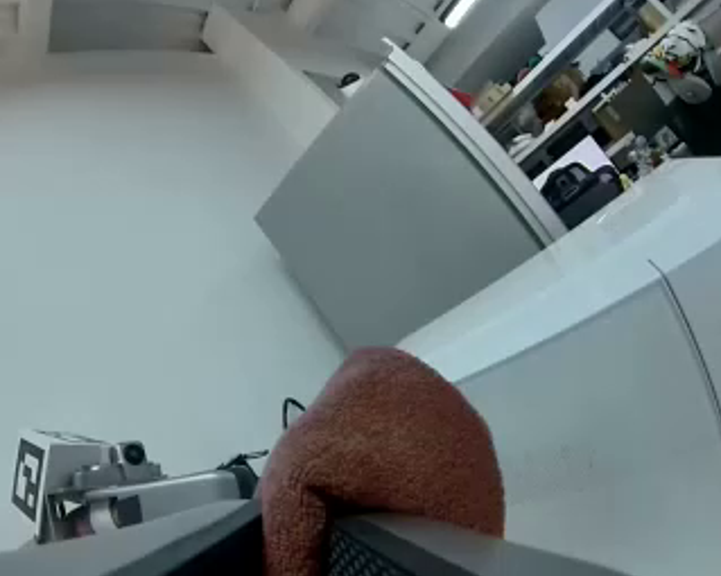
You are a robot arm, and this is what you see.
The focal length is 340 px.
Compute the norm of the vector from point (378, 315) to point (247, 351). In inches, please. Round it. Just the number.
Answer: 14
I want to know how far point (247, 351) is from the camera. In inches, please. Round it. Just the number.
Answer: 32
How far away from the viewer does point (378, 315) sit in inches? Round it. Just the number.
Answer: 32
